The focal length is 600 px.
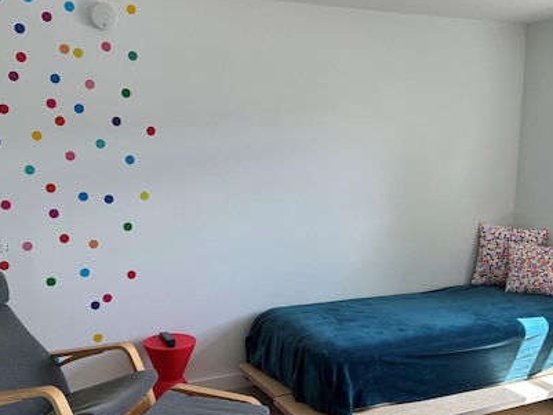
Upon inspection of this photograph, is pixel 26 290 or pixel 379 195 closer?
pixel 26 290

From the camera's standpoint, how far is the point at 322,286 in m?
4.05

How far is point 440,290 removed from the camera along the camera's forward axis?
14.4 ft

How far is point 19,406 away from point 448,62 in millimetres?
3485

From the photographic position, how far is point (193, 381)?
3701mm

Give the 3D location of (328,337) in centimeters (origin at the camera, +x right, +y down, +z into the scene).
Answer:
(28, 70, 320)

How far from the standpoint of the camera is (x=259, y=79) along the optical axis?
377 cm

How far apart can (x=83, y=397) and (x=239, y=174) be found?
1.60 metres

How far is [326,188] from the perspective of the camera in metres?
4.01

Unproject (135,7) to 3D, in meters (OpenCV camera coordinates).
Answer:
(-0.78, -1.11, 3.43)

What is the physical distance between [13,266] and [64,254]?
27 centimetres

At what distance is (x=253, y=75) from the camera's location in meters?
3.74

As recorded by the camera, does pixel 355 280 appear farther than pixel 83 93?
Yes

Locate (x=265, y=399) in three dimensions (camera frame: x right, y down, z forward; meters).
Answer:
(-0.07, 1.19, 3.68)

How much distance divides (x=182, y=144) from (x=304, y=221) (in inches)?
37.0

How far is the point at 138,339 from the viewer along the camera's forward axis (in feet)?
11.6

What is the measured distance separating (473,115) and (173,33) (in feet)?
7.47

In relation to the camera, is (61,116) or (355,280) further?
(355,280)

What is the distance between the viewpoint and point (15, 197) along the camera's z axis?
10.6ft

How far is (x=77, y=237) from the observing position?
3380 millimetres

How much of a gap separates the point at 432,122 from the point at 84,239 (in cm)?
251
